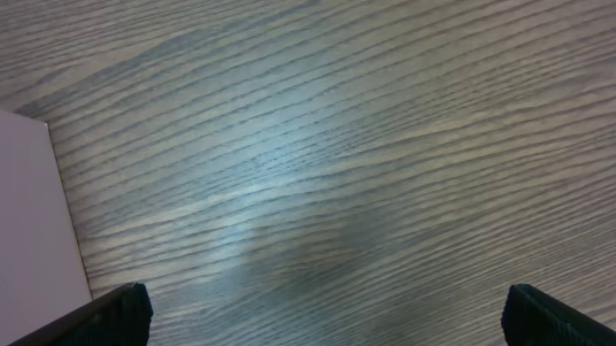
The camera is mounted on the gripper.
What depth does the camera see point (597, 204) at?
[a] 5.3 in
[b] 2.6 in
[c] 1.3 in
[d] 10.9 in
d
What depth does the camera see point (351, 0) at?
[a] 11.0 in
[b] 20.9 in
a
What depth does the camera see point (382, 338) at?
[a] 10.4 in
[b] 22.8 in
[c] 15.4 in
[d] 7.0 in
a
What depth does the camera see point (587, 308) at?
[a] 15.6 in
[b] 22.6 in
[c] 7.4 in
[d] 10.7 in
d
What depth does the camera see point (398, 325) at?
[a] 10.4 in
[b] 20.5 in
a
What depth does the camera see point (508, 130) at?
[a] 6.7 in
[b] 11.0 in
b
